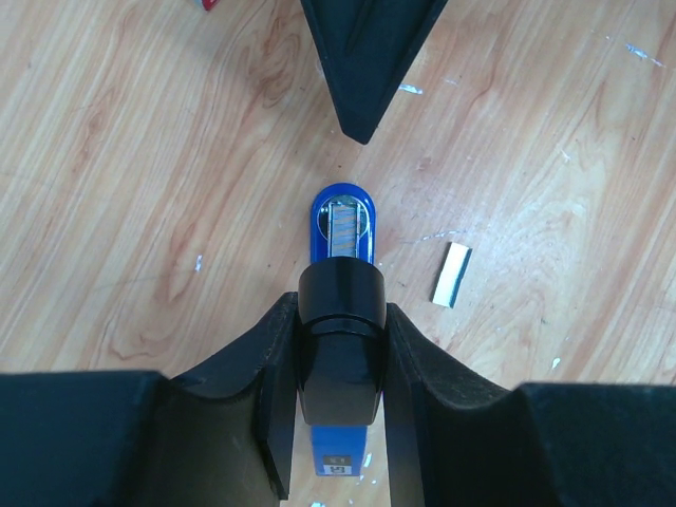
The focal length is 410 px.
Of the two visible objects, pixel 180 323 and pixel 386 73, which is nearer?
pixel 386 73

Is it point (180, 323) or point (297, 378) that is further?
point (180, 323)

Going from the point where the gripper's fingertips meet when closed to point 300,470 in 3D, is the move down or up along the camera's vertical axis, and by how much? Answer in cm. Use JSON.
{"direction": "down", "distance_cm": 10.7}

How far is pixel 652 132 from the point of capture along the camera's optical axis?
24.4 centimetres

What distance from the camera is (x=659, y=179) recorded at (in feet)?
0.802

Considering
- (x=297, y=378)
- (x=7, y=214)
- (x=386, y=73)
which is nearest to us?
(x=297, y=378)

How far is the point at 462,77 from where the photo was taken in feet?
0.794

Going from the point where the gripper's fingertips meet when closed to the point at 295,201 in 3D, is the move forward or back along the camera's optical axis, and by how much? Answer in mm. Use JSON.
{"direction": "forward", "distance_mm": 91}

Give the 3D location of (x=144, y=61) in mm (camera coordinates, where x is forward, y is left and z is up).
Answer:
(238, 117, 114)

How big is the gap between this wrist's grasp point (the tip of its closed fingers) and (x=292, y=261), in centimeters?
9.7

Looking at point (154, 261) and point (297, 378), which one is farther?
point (154, 261)

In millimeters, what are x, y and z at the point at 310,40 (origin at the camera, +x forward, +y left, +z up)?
(240, 20, 127)

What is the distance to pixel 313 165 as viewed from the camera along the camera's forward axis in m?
0.240

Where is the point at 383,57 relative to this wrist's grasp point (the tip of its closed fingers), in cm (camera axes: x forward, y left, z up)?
(0.8, -1.6, 9.5)

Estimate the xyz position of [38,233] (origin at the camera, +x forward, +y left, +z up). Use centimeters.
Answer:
(23.7, 17.8, 1.4)

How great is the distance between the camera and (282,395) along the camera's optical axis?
94 millimetres

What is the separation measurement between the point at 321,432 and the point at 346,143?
0.157 metres

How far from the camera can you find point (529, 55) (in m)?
0.243

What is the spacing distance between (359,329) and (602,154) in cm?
21.2

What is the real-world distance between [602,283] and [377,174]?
5.88 inches

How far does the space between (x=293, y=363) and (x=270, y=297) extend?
0.434ft

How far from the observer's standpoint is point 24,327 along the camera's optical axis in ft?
0.778

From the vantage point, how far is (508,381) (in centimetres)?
24.4

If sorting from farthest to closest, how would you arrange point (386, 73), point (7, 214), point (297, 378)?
point (7, 214), point (386, 73), point (297, 378)

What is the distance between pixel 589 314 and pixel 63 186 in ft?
1.046

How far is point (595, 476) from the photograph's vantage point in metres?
0.029

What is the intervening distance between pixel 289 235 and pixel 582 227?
17.4 centimetres
